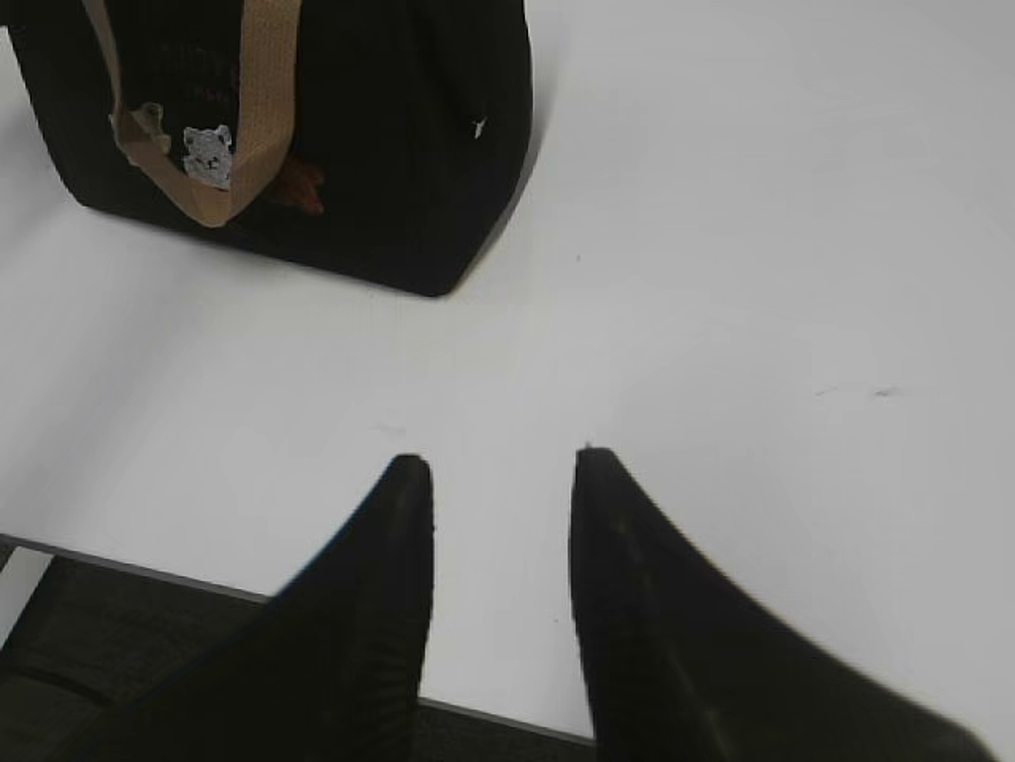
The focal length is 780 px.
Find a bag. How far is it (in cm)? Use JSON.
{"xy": [398, 143], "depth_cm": 35.2}
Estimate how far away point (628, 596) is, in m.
0.084
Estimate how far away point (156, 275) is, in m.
0.456
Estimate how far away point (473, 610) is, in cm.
33.0
